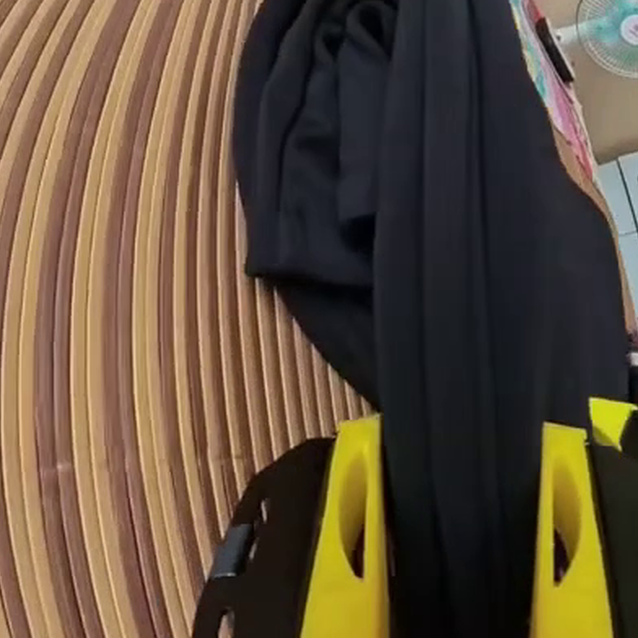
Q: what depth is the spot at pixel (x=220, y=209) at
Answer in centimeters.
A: 18.1cm
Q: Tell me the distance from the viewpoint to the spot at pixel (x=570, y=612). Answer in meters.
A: 0.056m
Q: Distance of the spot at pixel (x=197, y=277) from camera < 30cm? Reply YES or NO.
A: YES
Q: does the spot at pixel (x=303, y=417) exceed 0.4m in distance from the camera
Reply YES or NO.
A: NO
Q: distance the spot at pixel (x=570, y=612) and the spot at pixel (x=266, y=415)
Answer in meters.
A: 0.128m
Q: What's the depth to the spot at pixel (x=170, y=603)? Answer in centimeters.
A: 12.3cm
